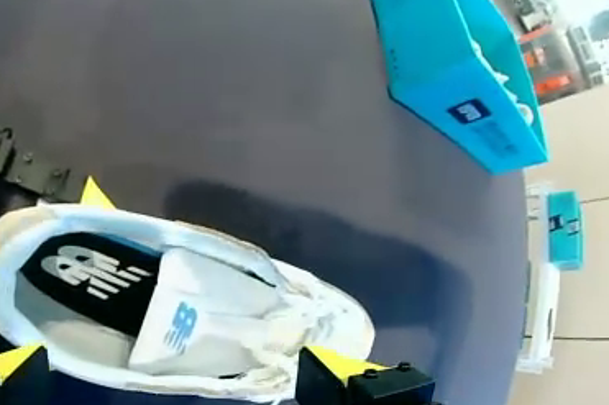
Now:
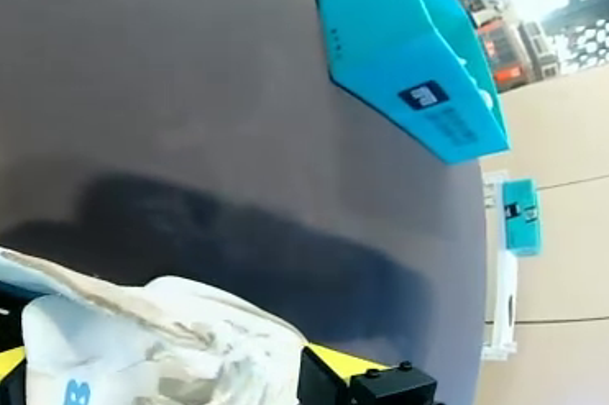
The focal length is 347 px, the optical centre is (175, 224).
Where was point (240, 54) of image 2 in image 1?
[315, 75]
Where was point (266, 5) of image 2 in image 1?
[334, 29]
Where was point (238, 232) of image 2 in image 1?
[314, 225]
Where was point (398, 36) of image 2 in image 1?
[446, 61]
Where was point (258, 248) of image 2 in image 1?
[329, 239]
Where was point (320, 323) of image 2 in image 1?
[376, 308]
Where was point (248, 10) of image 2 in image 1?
[320, 34]
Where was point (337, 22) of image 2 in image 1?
[394, 43]
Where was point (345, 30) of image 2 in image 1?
[401, 52]
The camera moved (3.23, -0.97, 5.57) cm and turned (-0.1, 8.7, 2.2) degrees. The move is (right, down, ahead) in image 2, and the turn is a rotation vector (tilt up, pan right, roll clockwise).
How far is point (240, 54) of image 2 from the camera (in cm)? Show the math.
Same point in image 1: (315, 75)
Lens distortion: too large to triangulate
Estimated depth ≈ 27.9 cm
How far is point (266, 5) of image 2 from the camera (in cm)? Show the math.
Same point in image 1: (334, 29)
Lens distortion: too large to triangulate
Estimated depth ≈ 30.8 cm
